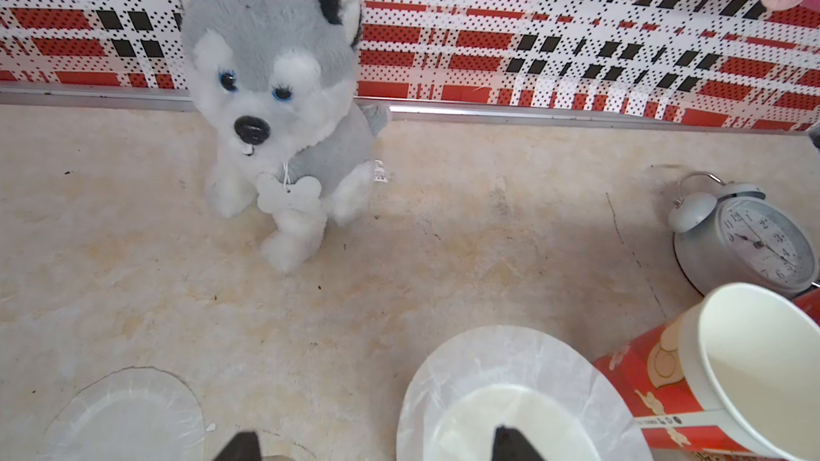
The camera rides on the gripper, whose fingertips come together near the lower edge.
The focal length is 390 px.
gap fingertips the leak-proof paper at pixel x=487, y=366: 0.109 metres.
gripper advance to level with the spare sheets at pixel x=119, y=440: 0.139 metres.
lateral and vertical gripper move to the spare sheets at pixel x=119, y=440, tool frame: 0.198 metres to the left, 0.186 metres down.
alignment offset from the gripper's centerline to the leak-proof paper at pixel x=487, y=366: 0.054 metres to the right, 0.054 metres down.
